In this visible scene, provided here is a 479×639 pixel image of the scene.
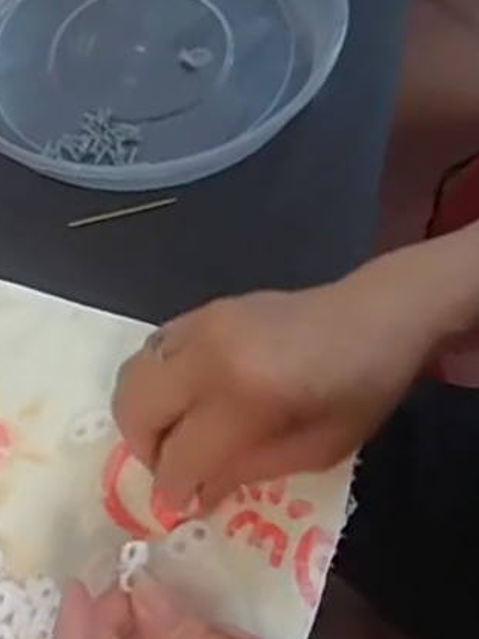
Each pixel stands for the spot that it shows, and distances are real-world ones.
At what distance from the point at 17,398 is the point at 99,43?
23.7cm

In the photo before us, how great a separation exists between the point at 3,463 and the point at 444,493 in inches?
11.16

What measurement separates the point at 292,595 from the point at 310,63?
0.295m

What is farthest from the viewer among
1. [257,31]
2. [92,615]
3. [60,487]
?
[257,31]

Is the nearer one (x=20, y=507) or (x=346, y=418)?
(x=346, y=418)

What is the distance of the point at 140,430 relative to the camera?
365 millimetres

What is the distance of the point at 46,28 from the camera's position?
0.531 m

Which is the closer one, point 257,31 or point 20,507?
point 20,507

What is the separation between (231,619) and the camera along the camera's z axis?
14.56 inches

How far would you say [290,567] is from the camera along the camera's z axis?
38.1cm

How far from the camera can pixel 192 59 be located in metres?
0.518

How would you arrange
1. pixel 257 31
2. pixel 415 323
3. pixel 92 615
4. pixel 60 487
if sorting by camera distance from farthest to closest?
1. pixel 257 31
2. pixel 60 487
3. pixel 415 323
4. pixel 92 615

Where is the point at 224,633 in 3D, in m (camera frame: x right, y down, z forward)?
(-0.006, 0.130, 0.367)

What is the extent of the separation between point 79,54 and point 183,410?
0.279 meters

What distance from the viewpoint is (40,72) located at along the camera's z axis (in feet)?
1.661

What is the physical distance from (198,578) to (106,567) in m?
0.040

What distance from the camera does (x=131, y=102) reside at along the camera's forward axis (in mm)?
501

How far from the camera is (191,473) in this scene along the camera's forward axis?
0.352m

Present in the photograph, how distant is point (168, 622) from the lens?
31.8cm

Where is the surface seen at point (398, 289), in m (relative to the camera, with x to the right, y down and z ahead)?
(0.067, -0.013, 0.377)

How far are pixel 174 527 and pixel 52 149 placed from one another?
0.741 feet

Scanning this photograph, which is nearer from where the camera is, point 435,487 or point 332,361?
point 332,361

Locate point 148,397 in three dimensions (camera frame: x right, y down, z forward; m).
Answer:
(-0.038, 0.032, 0.359)
